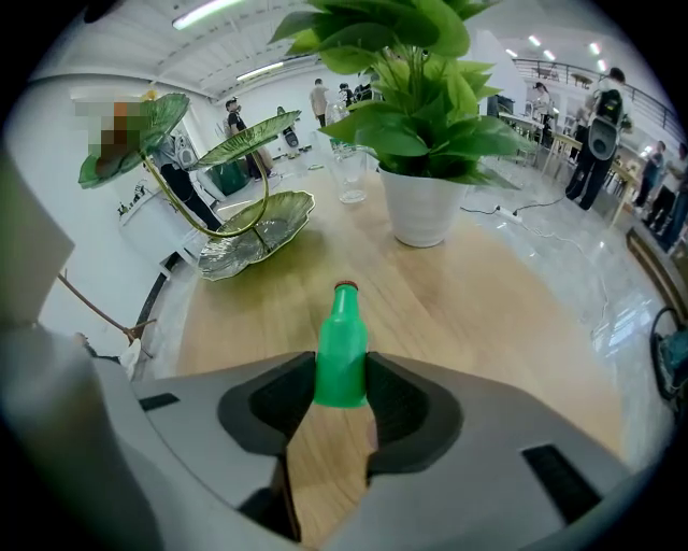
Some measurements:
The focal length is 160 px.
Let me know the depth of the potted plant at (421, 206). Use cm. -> 15.0 centimetres, roughly.
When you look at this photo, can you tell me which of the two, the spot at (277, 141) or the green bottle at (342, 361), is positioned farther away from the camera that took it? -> The farther one is the spot at (277, 141).
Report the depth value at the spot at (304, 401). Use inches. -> About 3.2 inches from the camera.
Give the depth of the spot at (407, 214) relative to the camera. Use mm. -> The camera is 171 millimetres from the spot at (407, 214).
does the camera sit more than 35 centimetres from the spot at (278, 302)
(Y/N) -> N
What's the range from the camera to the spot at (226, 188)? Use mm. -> About 2599 millimetres.
